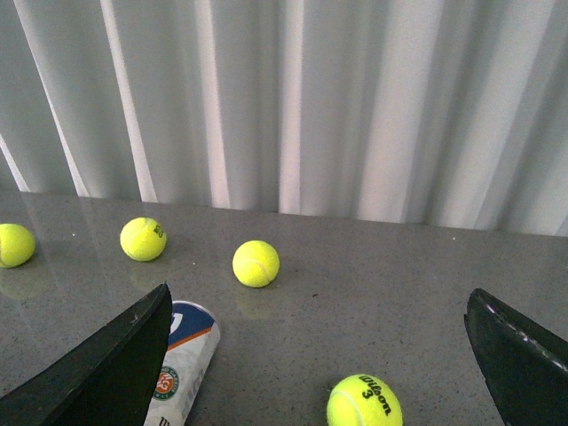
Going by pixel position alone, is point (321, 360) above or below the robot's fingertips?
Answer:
Below
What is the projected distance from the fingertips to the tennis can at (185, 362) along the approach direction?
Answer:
14.4 cm
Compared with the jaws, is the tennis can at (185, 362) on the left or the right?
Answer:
Left
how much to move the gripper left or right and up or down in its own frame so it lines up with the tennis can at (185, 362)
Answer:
10.3 cm to the left / 21.8 cm down
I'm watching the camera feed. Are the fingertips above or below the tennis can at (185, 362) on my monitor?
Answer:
Above
